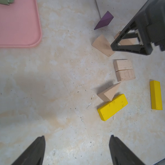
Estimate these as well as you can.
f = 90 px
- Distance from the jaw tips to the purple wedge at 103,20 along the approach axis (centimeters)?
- 25.6 cm
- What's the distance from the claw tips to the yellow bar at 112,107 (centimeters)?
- 17.4 cm
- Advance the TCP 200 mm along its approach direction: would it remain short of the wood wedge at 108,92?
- nope
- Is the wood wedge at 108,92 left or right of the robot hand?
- right
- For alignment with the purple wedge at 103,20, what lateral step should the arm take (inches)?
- 3.5 in to the right
